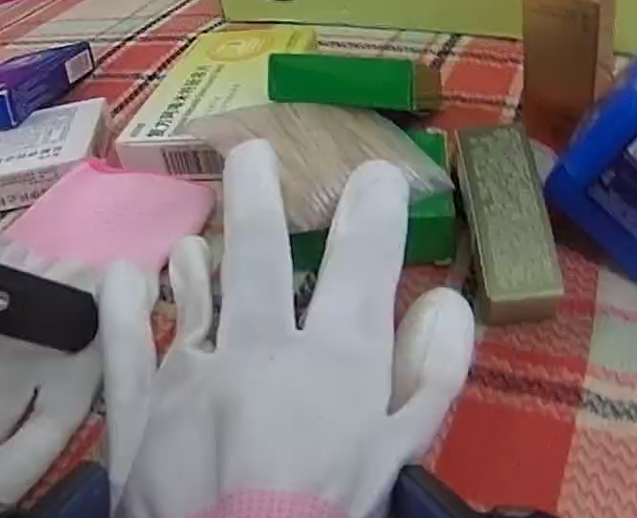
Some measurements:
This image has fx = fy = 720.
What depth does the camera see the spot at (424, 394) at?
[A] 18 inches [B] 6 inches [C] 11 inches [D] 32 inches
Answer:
B
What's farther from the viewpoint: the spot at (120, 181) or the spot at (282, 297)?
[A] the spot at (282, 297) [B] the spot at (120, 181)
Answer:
B
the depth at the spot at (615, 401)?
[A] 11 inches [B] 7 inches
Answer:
B
